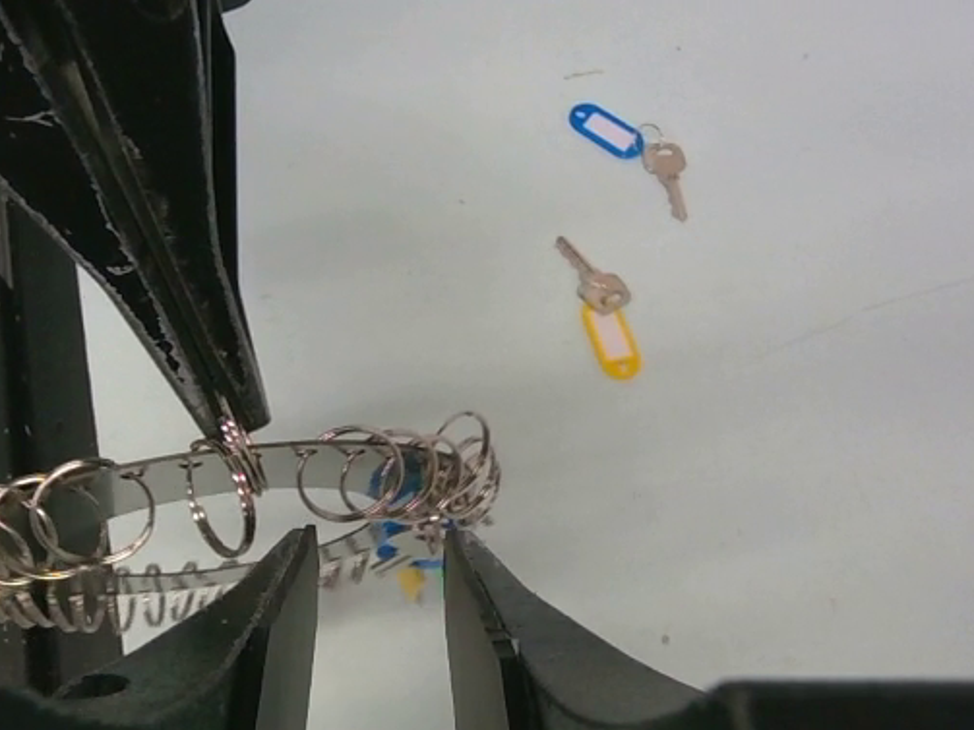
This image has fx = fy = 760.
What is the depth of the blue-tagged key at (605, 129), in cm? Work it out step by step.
Real size ≈ 4.9 cm
Edge pixels: (571, 110), (641, 151)
Size in pixels = √((641 − 571)² + (151 − 110)²) = 81 px
Distance = focal length × real size / size in pixels = 760 × 4.9 / 81 = 46.0 cm
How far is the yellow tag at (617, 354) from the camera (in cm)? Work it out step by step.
Real size ≈ 3.7 cm
Edge pixels: (602, 316), (628, 379)
Size in pixels = √((628 − 602)² + (379 − 316)²) = 68 px
Distance = focal length × real size / size in pixels = 760 × 3.7 / 68 = 41.4 cm
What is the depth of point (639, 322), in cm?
40.9
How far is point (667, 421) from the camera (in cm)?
39.2
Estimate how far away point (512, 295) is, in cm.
41.1
